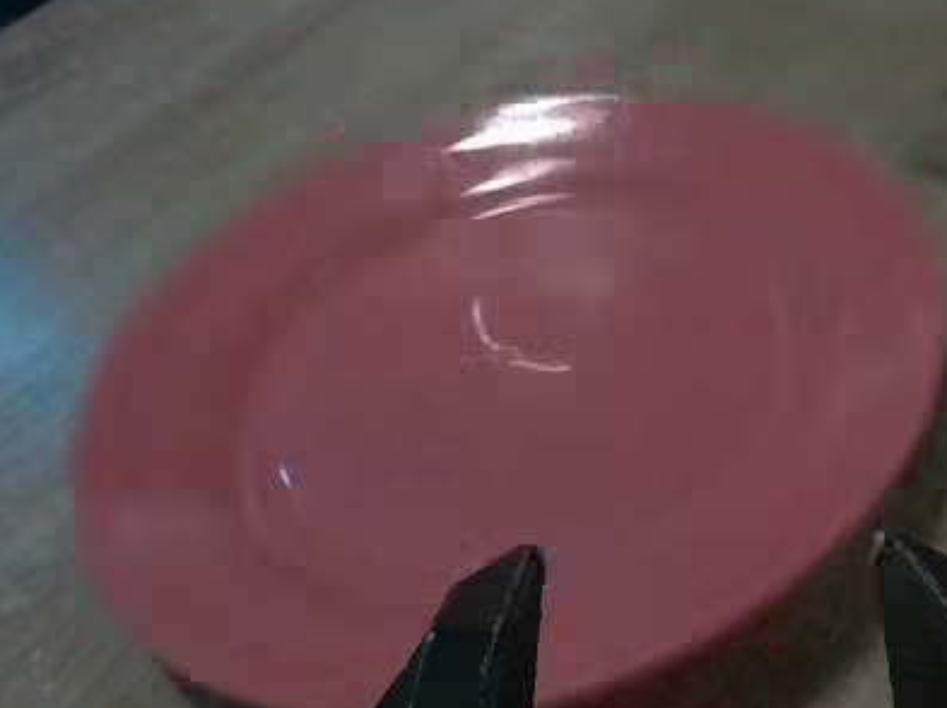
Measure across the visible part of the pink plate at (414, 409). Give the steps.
Actual size ≈ 19.8 cm
Edge pixels: (82, 425), (938, 384)
Size in the image = √((938 − 82)² + (425 − 384)²) = 857 px
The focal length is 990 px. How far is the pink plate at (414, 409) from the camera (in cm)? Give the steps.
Depth = focal length × actual size ÷ size in the image = 990 × 19.8 ÷ 857 = 22.9 cm
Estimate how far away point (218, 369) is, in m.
0.251
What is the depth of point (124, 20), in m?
0.449
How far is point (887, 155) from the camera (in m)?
0.278
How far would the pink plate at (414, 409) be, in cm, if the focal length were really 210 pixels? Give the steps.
Depth = focal length × actual size ÷ size in the image = 210 × 19.8 ÷ 857 = 4.9 cm
